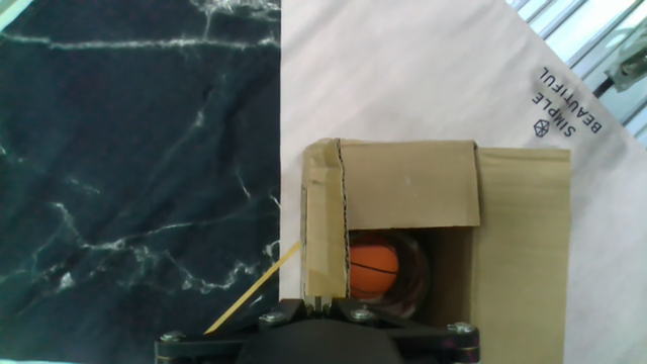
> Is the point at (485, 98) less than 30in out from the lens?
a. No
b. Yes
b. Yes
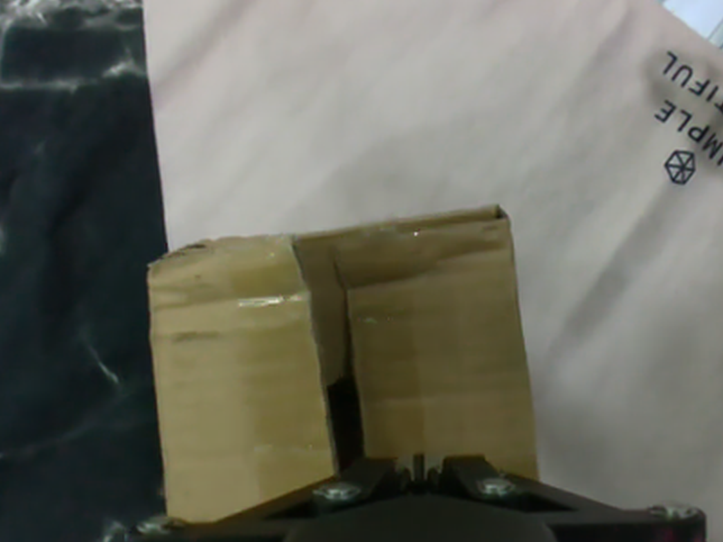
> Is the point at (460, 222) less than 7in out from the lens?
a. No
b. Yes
a. No
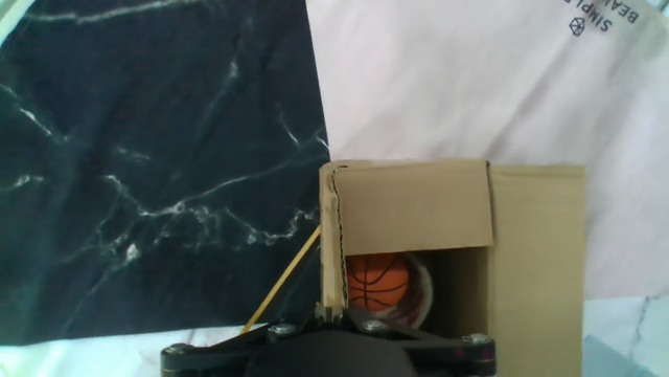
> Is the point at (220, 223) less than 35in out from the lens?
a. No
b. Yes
b. Yes
